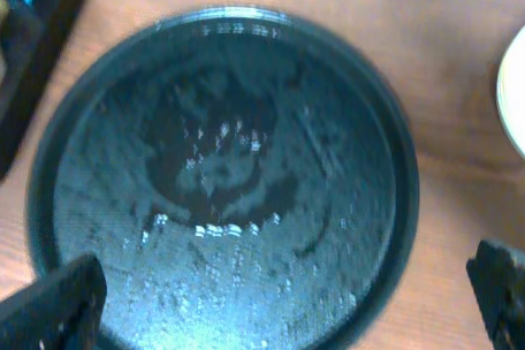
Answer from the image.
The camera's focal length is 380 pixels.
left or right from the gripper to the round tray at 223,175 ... left
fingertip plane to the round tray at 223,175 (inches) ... 9.6
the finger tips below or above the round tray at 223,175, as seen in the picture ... below
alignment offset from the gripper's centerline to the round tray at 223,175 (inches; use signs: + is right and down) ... [-2.1, 4.3]
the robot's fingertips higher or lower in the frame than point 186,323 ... higher
